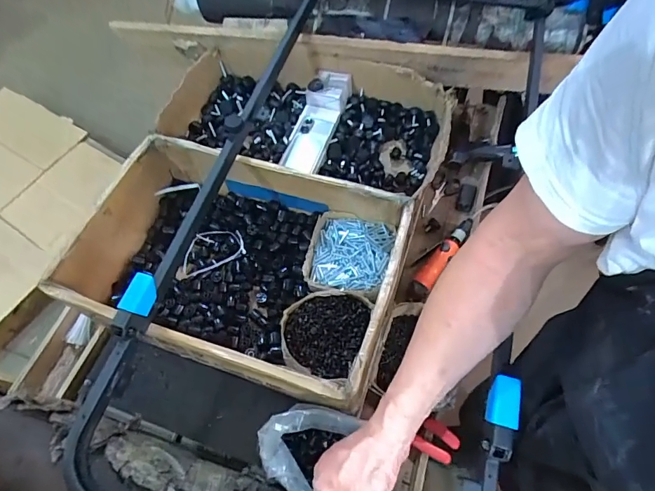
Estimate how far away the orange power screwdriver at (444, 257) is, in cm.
84.3
